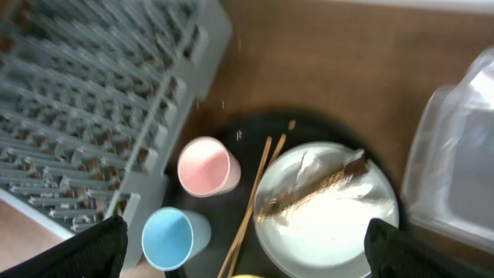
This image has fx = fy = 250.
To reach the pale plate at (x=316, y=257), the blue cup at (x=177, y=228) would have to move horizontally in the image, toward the right.
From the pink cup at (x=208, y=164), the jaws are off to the right as seen in the photo.
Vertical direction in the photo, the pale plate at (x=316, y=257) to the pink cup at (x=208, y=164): up.
